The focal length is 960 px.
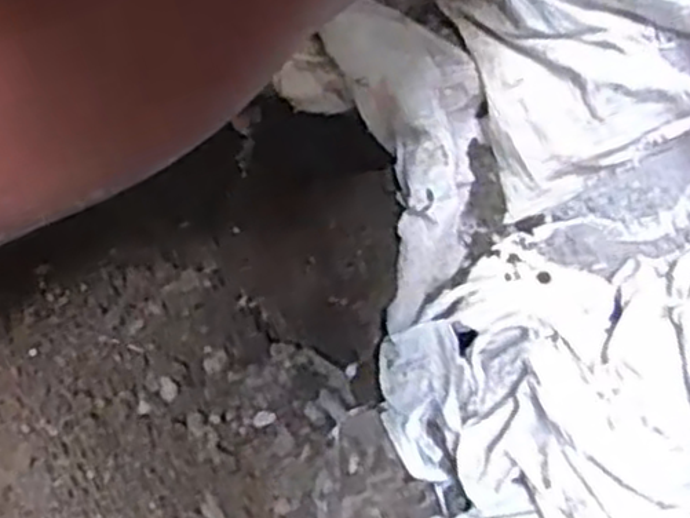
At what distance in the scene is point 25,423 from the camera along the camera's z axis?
1.427 ft

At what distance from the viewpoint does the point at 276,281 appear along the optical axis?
1.482 ft

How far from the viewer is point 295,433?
1.446 ft

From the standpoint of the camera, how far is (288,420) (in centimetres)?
44.1

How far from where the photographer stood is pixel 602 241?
18.18 inches

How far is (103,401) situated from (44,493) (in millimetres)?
49

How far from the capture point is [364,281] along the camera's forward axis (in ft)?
1.435

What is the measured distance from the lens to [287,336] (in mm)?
453

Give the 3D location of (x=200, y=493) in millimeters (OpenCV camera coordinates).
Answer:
(-65, 104, 428)

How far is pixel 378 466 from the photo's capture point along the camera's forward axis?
0.430 meters

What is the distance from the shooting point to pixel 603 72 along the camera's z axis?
0.405 meters

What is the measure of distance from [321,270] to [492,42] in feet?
0.418

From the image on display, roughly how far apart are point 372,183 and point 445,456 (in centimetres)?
12.9

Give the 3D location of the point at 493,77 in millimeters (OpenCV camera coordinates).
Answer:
(64, -79, 422)

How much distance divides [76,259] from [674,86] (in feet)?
0.901

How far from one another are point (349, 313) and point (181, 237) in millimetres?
90

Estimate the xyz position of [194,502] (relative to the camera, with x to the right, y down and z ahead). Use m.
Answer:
(-0.067, 0.107, 0.426)

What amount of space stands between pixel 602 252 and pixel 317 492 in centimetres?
17.5
